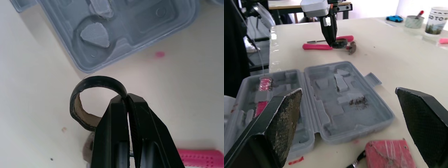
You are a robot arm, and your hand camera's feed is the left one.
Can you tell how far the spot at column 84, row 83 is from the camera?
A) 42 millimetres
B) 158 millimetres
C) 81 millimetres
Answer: C)
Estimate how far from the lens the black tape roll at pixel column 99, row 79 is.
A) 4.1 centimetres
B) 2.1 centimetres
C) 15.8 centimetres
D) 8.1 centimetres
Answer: D)
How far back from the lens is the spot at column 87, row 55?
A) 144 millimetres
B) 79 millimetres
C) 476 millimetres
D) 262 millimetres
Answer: A)
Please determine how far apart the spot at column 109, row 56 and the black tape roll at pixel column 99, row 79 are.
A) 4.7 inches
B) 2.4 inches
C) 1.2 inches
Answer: B)
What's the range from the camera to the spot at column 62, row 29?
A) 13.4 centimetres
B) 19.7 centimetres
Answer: A)
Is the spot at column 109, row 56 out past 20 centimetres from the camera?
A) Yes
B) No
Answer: B)
